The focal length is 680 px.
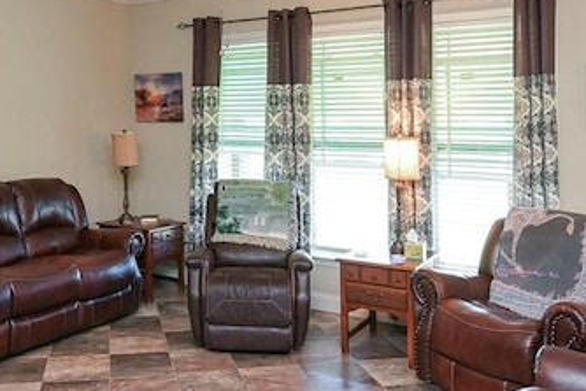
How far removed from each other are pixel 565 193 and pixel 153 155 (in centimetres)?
363

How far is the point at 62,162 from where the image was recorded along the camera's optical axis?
5930mm

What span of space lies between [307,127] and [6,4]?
8.62 ft

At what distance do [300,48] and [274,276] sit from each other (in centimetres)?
198

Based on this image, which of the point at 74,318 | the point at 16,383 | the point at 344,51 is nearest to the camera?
the point at 16,383

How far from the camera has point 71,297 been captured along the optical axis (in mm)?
4557

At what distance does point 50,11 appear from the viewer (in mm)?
5775

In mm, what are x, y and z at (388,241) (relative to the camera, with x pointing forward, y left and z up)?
(5315, -724, -356)

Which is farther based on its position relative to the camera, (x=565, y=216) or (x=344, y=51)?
(x=344, y=51)

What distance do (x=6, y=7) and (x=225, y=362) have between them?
336 cm

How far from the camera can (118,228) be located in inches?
215

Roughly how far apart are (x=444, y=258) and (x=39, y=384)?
300 centimetres

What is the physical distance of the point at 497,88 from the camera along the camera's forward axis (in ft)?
16.2

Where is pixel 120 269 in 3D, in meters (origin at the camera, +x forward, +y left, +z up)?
(5.00, 1.31, -0.56)

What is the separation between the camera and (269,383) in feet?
13.1

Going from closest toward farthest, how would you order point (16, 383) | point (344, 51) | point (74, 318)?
point (16, 383) < point (74, 318) < point (344, 51)

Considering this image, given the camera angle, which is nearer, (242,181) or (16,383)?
(16,383)

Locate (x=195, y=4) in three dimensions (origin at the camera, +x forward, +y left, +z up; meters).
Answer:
(6.17, 0.89, 1.72)

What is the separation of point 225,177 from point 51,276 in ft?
6.86

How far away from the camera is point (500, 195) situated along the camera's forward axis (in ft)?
16.3

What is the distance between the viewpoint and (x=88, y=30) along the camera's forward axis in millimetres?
6190

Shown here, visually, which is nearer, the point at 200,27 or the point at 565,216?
the point at 565,216

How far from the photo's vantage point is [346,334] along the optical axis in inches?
179
